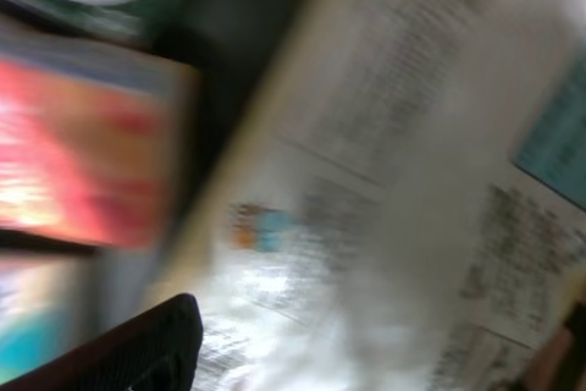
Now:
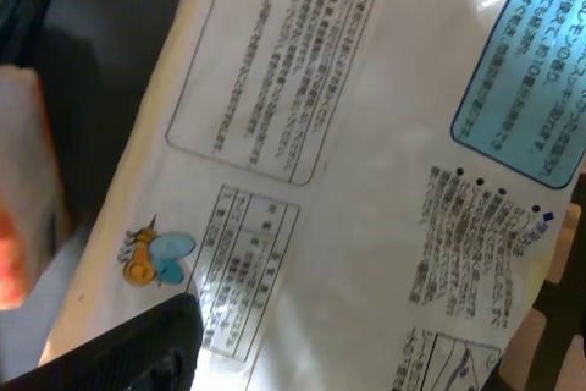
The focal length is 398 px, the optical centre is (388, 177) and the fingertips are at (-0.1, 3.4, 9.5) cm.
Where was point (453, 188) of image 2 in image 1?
[507, 206]
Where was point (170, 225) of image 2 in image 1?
[268, 203]
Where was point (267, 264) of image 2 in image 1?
[344, 248]
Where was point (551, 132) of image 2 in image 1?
out of view
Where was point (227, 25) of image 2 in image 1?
[339, 49]
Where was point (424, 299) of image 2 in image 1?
[472, 297]
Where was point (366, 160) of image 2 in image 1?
[435, 172]
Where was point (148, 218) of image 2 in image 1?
[251, 196]
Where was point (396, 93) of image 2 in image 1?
[467, 120]
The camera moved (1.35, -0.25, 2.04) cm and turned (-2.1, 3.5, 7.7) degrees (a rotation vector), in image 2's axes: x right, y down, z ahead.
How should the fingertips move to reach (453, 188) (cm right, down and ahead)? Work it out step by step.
Match in image 1: (507, 206)
Lens distortion: small
Corrected for the turn = (507, 206) rotated by (2.1, -3.5, -7.7) degrees = (483, 177)
Parallax in x = 483 - 453 = 30 px
Pixels from centre = 483 - 388 = 95 px
Depth = (focal length * move right - pixels from centre * move ahead) / parallax = (398 * 1.35 - 95 * 2.04) / 30 = (537.3 - 193.8) / 30 = 343.5 / 30 = 11.4 cm
Right of the camera = (x - centre x) * depth / focal length = (453 - 388) * 11.4 / 398 = 1.9 cm
Down from the camera = (y - centre y) * depth / focal length = (188 - 177) * 11.4 / 398 = 0.3 cm
Offset = (right, down, depth) - fingertips = (1.9, 0.3, 11.4) - (-0.1, 3.4, 9.5) = (2.0, -3.1, 1.9) cm
If I closed now, would that point be between the fingertips? no
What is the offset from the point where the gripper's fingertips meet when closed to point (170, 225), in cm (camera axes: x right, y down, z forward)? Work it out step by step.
Match in image 1: (268, 203)
Lens distortion: small
Corrected for the turn = (268, 203) rotated by (2.1, -3.5, -7.7) degrees = (245, 207)
Parallax in x = 245 - 170 = 75 px
Pixels from centre = 245 - 388 = -143 px
Depth = (focal length * move right - pixels from centre * move ahead) / parallax = (398 * 1.35 - (-143) * 2.04) / 75 = (537.3 - (-291.72)) / 75 = 829.02 / 75 = 11.1 cm
Right of the camera = (x - centre x) * depth / focal length = (170 - 388) * 11.1 / 398 = -6.1 cm
Down from the camera = (y - centre y) * depth / focal length = (225 - 177) * 11.1 / 398 = 1.3 cm
Offset = (right, down, depth) - fingertips = (-6.1, 1.3, 11.1) - (-0.1, 3.4, 9.5) = (-6.0, -2.1, 1.6) cm
If I closed now, would that point be between the fingertips? no
